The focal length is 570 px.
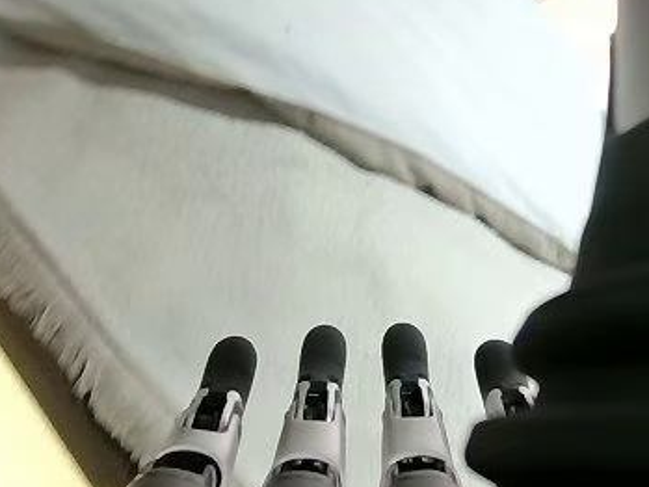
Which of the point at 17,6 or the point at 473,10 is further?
the point at 473,10

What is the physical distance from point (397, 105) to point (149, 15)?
0.230 metres

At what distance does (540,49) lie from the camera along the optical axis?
30.23 inches

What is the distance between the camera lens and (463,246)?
21.54 inches

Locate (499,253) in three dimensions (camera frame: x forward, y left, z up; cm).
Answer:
(57.3, -17.8, -0.9)

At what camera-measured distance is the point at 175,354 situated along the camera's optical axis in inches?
17.91

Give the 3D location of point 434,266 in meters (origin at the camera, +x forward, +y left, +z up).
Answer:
(0.516, -0.100, -0.020)

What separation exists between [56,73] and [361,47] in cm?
28.0

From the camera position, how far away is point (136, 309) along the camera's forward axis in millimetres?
464

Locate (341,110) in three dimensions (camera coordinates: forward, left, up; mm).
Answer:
(505, -15, 121)

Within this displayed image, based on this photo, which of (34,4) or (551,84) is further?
(551,84)

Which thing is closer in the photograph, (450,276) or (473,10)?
(450,276)

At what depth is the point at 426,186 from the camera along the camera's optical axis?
0.547 metres

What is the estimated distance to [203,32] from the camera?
18.93 inches

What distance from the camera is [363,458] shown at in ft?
1.447

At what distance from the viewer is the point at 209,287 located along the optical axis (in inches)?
18.63

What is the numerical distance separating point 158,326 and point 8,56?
0.908 ft

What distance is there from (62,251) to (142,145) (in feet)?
0.359

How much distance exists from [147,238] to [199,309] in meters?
0.075

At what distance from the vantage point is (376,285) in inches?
19.30

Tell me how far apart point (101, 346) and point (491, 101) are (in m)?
0.480
